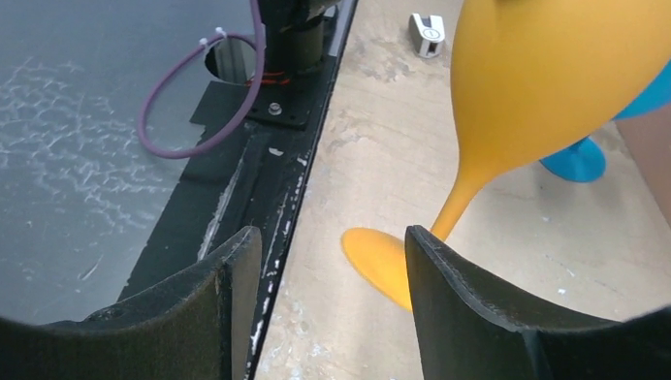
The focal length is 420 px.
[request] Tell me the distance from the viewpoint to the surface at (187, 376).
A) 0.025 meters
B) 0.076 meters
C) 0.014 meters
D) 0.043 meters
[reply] B) 0.076 meters
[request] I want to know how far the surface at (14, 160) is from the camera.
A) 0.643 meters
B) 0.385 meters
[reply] B) 0.385 meters
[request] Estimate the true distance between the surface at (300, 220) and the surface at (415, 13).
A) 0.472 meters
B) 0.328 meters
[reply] B) 0.328 meters
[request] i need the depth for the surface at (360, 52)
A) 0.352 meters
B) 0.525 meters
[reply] B) 0.525 meters
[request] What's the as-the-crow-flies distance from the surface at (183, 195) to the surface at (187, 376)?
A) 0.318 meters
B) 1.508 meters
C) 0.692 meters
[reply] A) 0.318 meters
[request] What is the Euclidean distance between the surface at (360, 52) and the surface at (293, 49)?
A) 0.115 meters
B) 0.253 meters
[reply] A) 0.115 meters
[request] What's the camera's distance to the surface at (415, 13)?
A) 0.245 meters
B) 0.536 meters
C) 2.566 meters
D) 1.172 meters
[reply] B) 0.536 meters
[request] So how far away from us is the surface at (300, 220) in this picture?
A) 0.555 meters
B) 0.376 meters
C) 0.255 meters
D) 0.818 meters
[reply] B) 0.376 meters
